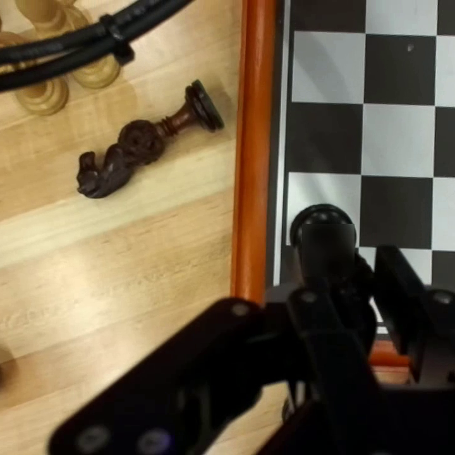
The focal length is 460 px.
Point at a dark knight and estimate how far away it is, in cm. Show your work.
Pixel: (139, 142)
Edges: (77, 181), (212, 102)
Apparent size = √((212 - 77)² + (181 - 102)²) = 156 px
Real size ≈ 8.9 cm
Distance = focal length · real size / apparent size = 460 · 8.9 / 156 = 26.2 cm
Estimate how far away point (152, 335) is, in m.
0.274
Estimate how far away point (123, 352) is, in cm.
27.4
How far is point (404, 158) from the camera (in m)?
0.256
